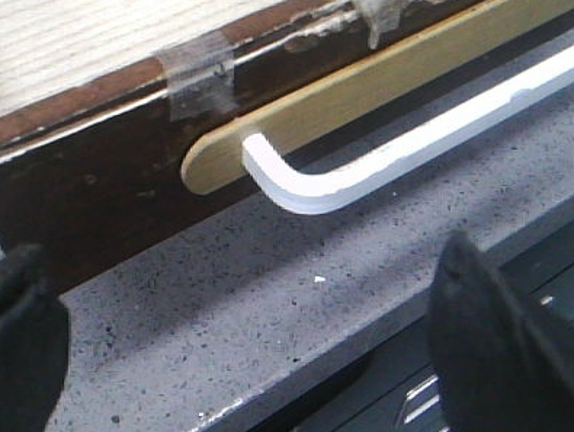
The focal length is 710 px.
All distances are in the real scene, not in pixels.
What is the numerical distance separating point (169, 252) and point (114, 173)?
0.172 m

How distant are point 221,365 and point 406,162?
15.8 centimetres

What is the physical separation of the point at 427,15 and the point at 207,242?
18.5cm

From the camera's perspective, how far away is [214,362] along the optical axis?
33.5 cm

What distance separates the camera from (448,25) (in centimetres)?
22.8

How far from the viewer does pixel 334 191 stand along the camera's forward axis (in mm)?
208

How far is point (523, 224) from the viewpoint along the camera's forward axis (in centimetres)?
37.6

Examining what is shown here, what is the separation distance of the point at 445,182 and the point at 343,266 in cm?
7.7

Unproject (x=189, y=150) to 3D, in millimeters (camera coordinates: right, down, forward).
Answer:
(-29, -19, 207)

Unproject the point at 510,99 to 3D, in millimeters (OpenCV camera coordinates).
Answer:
(70, -37, 226)

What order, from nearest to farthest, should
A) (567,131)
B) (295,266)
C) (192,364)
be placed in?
(192,364) < (295,266) < (567,131)

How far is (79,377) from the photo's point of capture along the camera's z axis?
330 mm

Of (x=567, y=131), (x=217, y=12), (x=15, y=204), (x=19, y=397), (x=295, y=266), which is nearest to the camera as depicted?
(x=19, y=397)

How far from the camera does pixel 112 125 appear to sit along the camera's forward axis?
0.180 metres

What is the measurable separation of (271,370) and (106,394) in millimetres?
74

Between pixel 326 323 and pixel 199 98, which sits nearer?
pixel 199 98

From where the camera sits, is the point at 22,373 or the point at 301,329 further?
the point at 301,329

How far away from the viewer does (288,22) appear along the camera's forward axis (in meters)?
0.193

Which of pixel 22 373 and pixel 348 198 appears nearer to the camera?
pixel 22 373

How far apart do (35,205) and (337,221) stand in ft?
0.687

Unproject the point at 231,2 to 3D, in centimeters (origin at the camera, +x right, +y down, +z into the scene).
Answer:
(-2.3, -8.8, 28.8)

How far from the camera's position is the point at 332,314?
347 mm

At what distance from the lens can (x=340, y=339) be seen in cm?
34.3
